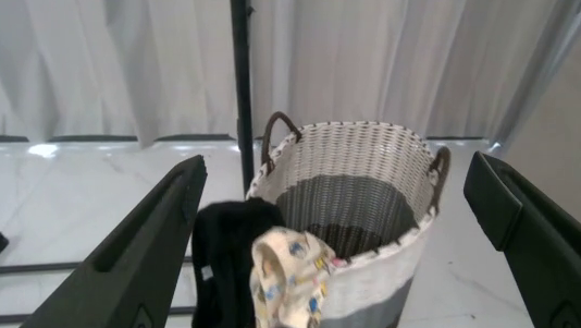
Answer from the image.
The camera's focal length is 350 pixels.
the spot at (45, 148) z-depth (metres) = 1.4
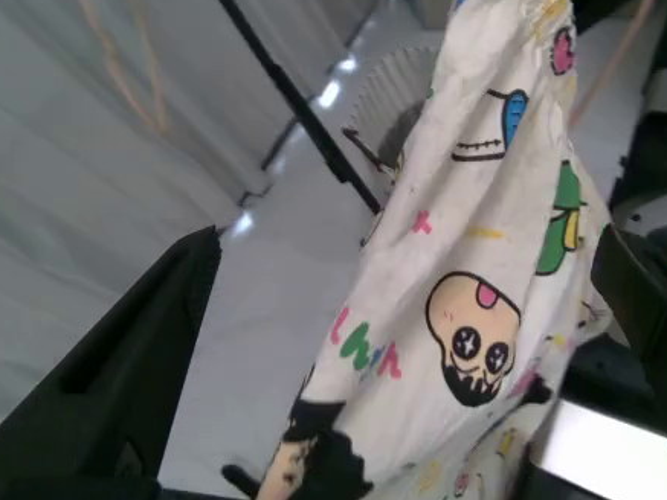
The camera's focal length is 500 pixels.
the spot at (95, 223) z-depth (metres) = 1.5
